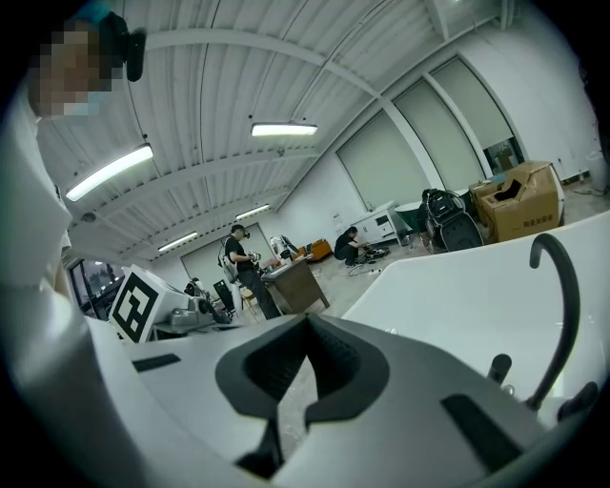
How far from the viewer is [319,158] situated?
3.858 metres

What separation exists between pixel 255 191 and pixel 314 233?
2596mm

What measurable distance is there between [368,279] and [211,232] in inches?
199.63

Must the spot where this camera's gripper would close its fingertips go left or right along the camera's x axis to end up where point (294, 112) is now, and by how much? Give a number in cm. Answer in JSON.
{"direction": "left", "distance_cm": 19.1}

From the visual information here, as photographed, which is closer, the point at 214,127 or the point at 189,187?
the point at 214,127

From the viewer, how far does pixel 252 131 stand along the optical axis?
1639mm

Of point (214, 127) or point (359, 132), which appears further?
point (359, 132)

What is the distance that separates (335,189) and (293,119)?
230.6cm

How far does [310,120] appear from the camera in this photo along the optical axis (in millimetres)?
2369

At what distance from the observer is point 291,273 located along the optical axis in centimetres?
175.7

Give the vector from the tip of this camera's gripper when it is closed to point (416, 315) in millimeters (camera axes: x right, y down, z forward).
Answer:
(655, 375, 566)

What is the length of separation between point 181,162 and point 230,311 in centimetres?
415.2

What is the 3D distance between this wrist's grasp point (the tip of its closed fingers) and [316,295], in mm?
1908

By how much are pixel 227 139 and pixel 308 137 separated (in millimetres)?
1865

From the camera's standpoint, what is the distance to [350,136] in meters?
2.935

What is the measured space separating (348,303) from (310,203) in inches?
152.91

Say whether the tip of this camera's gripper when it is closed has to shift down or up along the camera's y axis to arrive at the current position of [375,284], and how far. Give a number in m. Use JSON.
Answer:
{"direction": "down", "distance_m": 0.189}

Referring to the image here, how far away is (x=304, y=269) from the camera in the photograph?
6.120 ft

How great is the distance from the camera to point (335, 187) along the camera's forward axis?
386.9 centimetres

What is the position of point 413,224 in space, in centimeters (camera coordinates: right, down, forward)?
(185.4, -33.0, 217.0)

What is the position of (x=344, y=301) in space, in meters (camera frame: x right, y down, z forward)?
(0.520, 0.803, 1.869)

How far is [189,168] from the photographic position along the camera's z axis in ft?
6.189

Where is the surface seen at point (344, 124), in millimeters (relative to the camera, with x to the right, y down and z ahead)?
(855, -2696, 2661)

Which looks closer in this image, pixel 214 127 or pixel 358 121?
pixel 214 127

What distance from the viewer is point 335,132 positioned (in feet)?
9.624
